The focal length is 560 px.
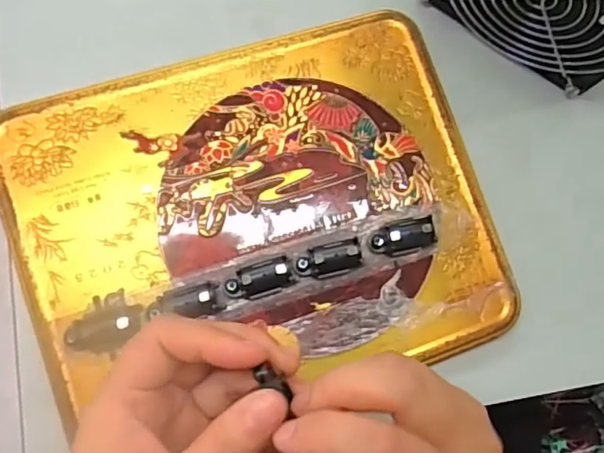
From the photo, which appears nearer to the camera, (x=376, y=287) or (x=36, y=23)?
(x=376, y=287)

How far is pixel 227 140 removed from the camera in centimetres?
30.2

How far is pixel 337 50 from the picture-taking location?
314 mm

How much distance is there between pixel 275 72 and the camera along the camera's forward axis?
31.2 centimetres

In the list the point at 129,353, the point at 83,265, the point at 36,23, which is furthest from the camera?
the point at 36,23

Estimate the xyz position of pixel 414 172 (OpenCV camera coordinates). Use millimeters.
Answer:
(62, -30, 306)

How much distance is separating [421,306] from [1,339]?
21.2 centimetres

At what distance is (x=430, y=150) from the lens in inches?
12.22

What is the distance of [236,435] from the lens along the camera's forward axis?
187 millimetres

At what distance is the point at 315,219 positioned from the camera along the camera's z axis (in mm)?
298

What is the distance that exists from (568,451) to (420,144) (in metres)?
0.553

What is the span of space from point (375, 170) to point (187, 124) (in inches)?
4.03

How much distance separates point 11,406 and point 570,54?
344 mm

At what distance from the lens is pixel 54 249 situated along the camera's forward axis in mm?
292

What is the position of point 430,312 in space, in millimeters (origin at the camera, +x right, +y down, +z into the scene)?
(69, 46, 294)

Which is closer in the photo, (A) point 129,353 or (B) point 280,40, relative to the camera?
(A) point 129,353

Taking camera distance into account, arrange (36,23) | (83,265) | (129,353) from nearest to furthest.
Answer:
(129,353)
(83,265)
(36,23)

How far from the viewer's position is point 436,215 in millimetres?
303

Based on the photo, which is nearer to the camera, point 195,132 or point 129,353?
point 129,353

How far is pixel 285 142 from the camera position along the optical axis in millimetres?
304

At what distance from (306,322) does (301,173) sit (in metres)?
0.079

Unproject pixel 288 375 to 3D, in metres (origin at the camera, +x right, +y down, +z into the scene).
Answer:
(-0.005, 0.056, 0.213)

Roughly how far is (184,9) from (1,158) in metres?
0.125
